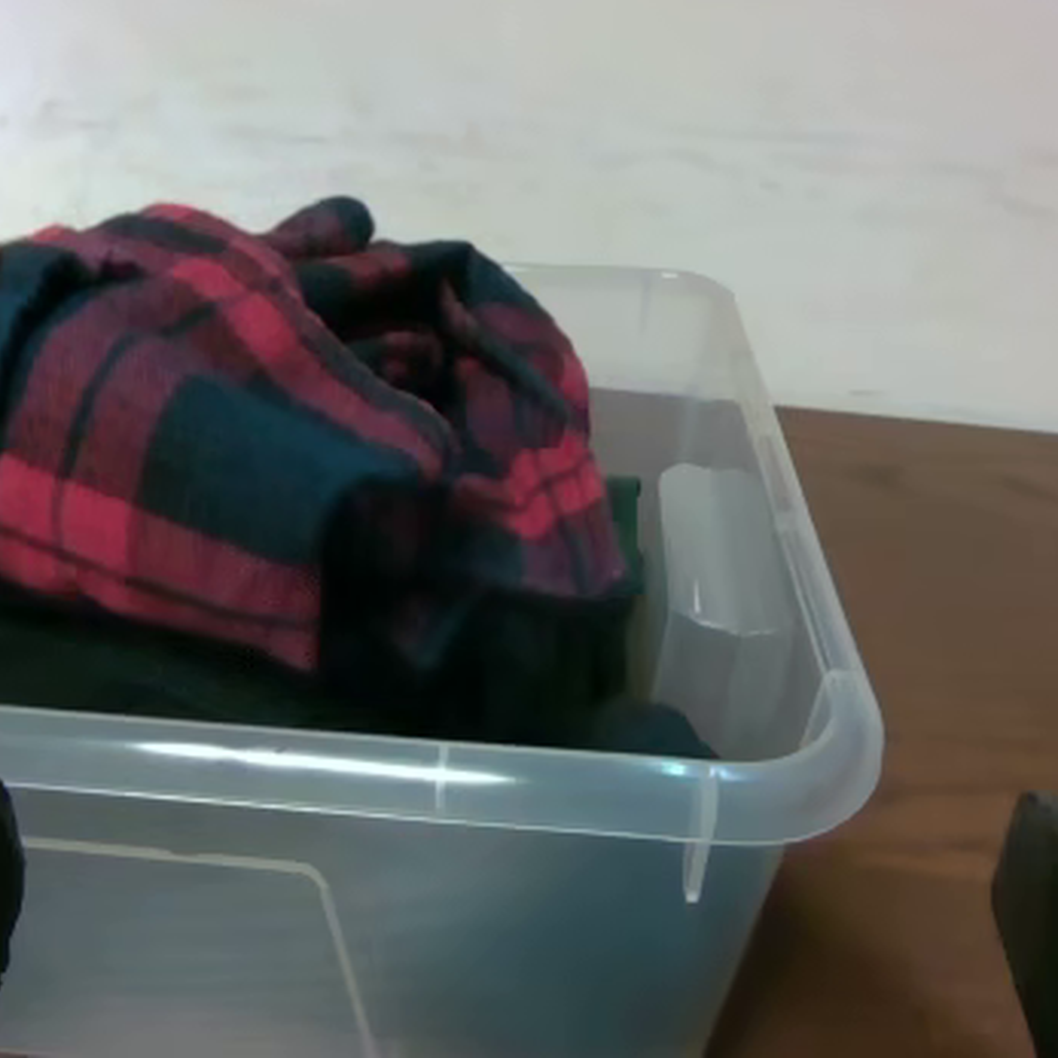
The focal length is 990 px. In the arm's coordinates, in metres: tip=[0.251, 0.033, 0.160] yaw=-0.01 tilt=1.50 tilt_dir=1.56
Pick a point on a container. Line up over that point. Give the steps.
Container: at (364, 894)
Going straight down, the gripper lands: below the picture
Gap right in the picture ~ -0.030 m
Gap up in the picture ~ 0.063 m
Picture right, in the arm's axes = (cos(yaw), sin(yaw)) = (cos(-0.01), sin(-0.01)) = (1.000, -0.010)
Picture up, in the arm's axes = (-sin(yaw), cos(yaw)) = (0.010, 1.000)
Move = gap right * picture right + gap up * picture up = -0.030 * (1.000, -0.010) + 0.063 * (0.010, 1.000) = (-0.029, 0.063) m
Goal = tip + move = (0.251, 0.033) + (-0.029, 0.063) = (0.222, 0.096) m
Distance to move = sqrt((-0.029)**2 + 0.063**2) = 0.069 m
Lined up to begin with (within 0.02 m)? 0.069 >= 0.02, so no
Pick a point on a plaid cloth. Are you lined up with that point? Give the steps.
Plaid cloth: at (181, 422)
Going straight down, the gripper lands: below the picture
Gap right in the picture ~ -0.055 m
Gap up in the picture ~ 0.083 m
Picture right, in the arm's axes = (cos(yaw), sin(yaw)) = (cos(-0.01), sin(-0.01)) = (1.000, -0.010)
Picture up, in the arm's axes = (-sin(yaw), cos(yaw)) = (0.010, 1.000)
Move = gap right * picture right + gap up * picture up = -0.055 * (1.000, -0.010) + 0.083 * (0.010, 1.000) = (-0.054, 0.084) m
Goal = tip + move = (0.251, 0.033) + (-0.054, 0.084) = (0.197, 0.117) m
Distance to move = sqrt((-0.054)**2 + 0.084**2) = 0.100 m
Lined up (within 0.02 m)? 0.100 >= 0.02, so no
